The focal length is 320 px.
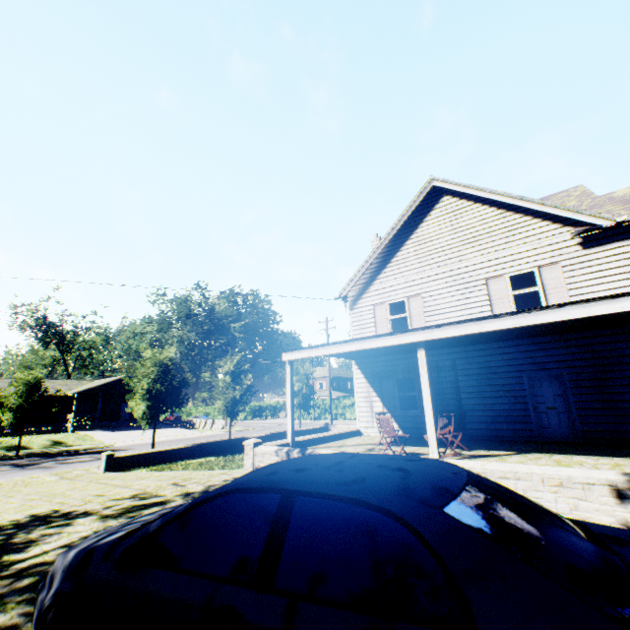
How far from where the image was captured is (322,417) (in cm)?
4975

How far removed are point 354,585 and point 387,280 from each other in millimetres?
14469

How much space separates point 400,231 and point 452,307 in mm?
4632

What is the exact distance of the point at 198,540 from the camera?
2.16 metres

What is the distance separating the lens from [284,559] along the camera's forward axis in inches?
72.8

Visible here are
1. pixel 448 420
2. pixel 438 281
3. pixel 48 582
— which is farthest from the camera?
pixel 438 281

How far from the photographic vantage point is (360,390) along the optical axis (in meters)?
15.1

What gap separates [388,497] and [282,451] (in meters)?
7.87

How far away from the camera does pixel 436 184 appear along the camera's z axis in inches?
562

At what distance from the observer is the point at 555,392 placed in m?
10.7

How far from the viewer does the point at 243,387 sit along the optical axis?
82.6 ft

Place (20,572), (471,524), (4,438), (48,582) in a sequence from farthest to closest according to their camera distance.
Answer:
(4,438)
(20,572)
(48,582)
(471,524)

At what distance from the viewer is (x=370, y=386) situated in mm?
14867

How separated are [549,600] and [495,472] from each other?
5.38 m

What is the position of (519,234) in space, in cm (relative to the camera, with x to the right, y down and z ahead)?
(792, -311, 1222)

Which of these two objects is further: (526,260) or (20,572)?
(526,260)

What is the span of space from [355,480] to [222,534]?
38.0 inches

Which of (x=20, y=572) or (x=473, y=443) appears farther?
(x=473, y=443)

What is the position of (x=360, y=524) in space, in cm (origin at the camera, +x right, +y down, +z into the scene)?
(26, 118, 178)

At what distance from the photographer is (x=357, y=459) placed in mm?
2594

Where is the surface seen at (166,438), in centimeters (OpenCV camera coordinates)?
(-1481, 1235, 3148)

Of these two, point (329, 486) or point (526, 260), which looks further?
point (526, 260)

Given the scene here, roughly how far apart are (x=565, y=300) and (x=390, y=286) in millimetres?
6673
